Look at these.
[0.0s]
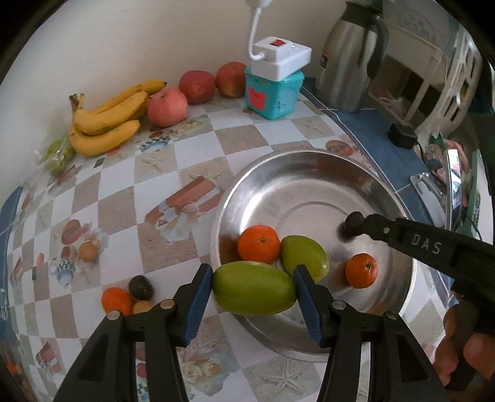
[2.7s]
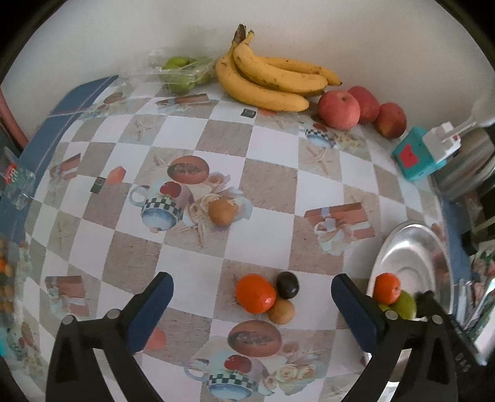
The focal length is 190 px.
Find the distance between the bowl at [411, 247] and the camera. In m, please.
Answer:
0.205
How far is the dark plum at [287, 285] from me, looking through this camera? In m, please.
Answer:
0.159
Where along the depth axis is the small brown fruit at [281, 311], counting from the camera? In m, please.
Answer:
0.149
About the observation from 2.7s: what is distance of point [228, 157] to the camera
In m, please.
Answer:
0.221
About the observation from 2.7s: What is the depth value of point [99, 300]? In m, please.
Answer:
0.144
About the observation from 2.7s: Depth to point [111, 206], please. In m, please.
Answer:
0.184
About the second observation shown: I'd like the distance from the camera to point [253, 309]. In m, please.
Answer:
0.143
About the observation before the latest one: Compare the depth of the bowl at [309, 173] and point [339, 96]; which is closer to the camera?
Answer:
bowl at [309, 173]
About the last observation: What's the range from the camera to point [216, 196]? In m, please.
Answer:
0.204
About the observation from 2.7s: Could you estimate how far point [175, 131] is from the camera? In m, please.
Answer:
0.229
